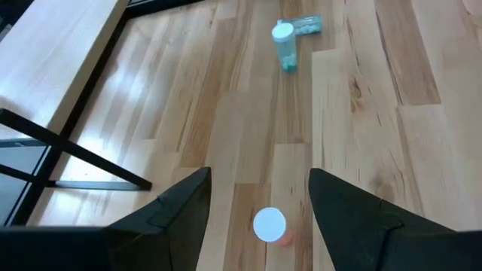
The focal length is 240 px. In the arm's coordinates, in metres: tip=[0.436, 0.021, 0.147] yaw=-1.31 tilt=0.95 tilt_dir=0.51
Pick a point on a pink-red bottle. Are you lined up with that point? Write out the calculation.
Pink-red bottle: pixel (269, 226)
Going straight down, the gripper lands at: (305, 238)
Gap right in the image ≈ -0.021 m
Gap up in the image ≈ 0.000 m
Image right, in the arm's axes = (cos(yaw), sin(yaw)) = (cos(-1.31), sin(-1.31)) = (0.258, -0.966)
Image up, in the arm's axes = (-sin(yaw), cos(yaw)) = (0.966, 0.258)
Move = gap right × image right + gap up × image up = -0.021 × (0.258, -0.966) + 0.000 × (0.966, 0.258) = (-0.005, 0.020) m
Target = tip + move = (0.436, 0.021) + (-0.005, 0.020) = (0.431, 0.041) m
Length of the move = √((-0.005)² + 0.020²) = 0.021 m
Lined up (within 0.02 m)? 0.021 ≥ 0.02, so no
